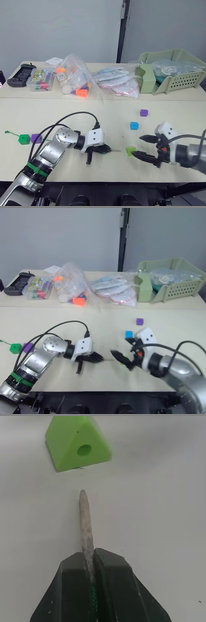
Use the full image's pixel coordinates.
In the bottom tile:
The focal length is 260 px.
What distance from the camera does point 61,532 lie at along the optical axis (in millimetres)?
117

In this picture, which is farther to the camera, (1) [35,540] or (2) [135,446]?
(2) [135,446]

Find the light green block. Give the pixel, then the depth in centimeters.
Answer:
[75,434], 12.7 centimeters

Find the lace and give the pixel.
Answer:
[85,529]

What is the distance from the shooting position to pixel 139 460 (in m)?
0.148

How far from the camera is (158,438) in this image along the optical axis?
160 millimetres

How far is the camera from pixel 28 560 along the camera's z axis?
0.108 meters

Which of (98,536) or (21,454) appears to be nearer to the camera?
(98,536)

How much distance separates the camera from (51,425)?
0.480ft

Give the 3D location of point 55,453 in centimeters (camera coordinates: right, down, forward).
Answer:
(-2.5, -3.5, 14.0)

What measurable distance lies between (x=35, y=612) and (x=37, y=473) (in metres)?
0.089

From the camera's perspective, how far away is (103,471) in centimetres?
14.2

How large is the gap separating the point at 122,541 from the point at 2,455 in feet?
0.282

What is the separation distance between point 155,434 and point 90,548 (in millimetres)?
89

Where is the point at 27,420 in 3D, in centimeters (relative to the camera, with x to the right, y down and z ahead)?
(-4.9, -6.3, 16.7)

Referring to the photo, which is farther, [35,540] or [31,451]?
[31,451]

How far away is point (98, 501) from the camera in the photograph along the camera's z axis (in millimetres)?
129

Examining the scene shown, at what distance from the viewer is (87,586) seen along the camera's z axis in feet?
0.233

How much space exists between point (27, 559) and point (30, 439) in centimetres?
8.1
